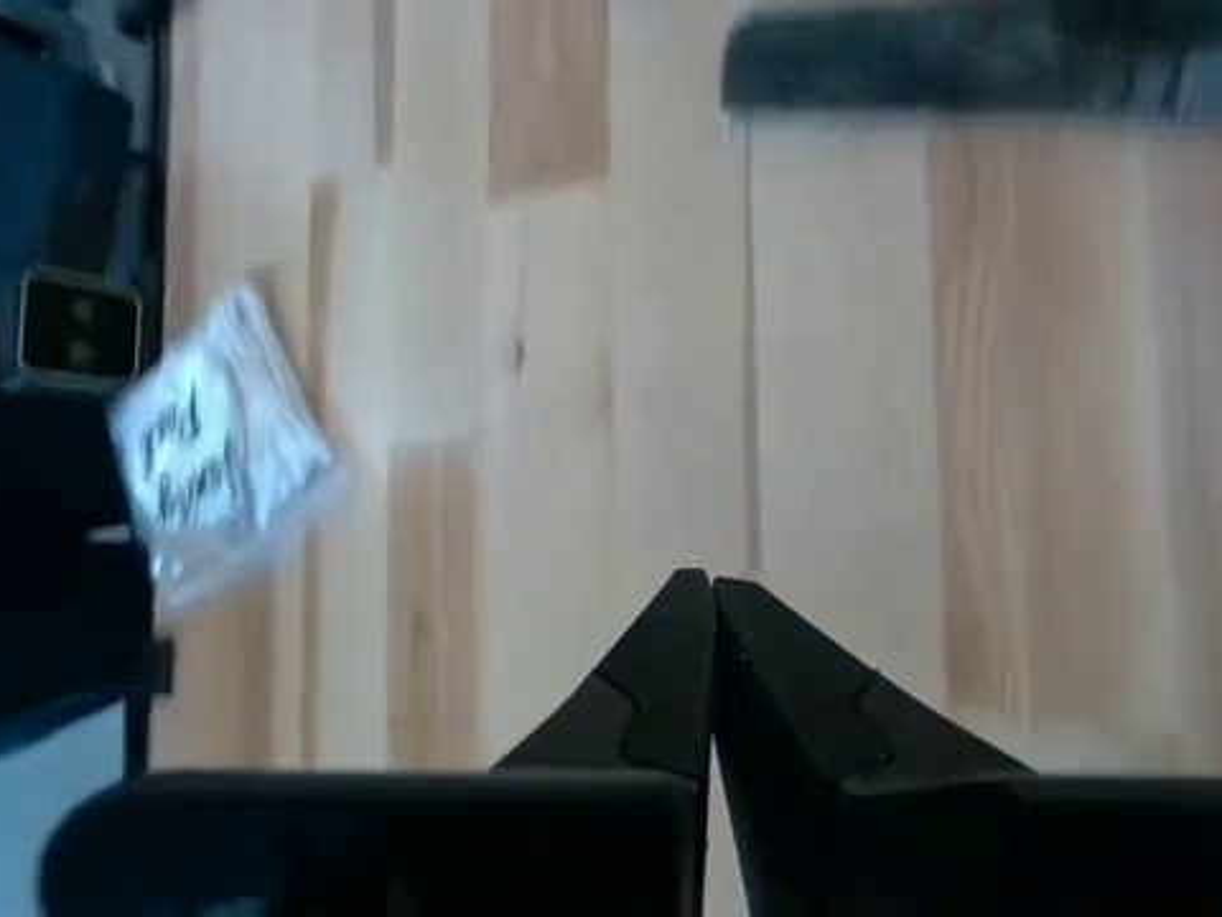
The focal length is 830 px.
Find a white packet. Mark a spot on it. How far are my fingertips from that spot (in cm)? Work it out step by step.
Where the fingertips would meet: at (711, 602), depth ~ 10.9 cm
White packet: at (222, 472), depth ~ 29.0 cm
Ahead = object depth - fingertip depth = 29.0 - 10.9 = 18.1 cm
Right of the fingertips ~ -15.4 cm
Down from the fingertips ~ -1.5 cm
Distance = sqrt(ahead**2 + right**2 + down**2) = sqrt(18.1**2 + (-15.4)**2 + (-1.5)**2) = 23.8 cm
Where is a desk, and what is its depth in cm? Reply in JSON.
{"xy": [963, 383], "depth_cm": 18.5}
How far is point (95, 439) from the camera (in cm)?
36.5
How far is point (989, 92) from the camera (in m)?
0.185
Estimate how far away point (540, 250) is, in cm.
25.0
